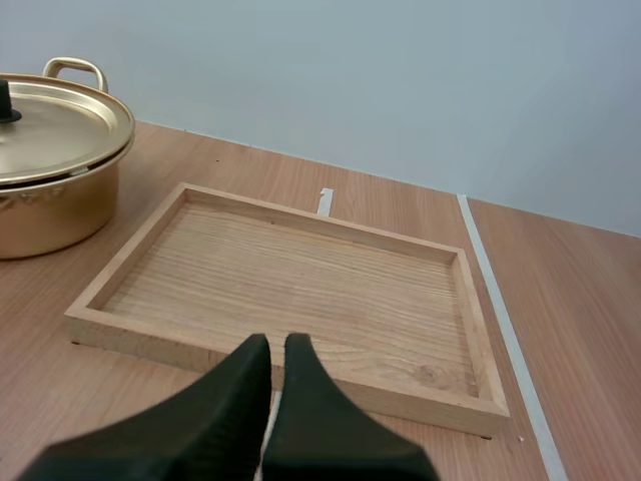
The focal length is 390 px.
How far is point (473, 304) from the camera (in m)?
0.291
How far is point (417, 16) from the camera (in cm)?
37.3
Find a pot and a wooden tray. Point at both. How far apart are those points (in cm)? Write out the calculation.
Pot: pixel (50, 170), depth ≈ 23.7 cm
Wooden tray: pixel (101, 319), depth ≈ 22.1 cm
Offset in the image plane ≈ 9.7 cm
Depth offset = 23.7 − 22.1 = 1.6 cm
Straight-line distance = √(offset in the image plane² + depth offset²) = √(9.7² + 1.6²) = 9.8 cm
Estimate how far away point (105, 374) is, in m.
0.220
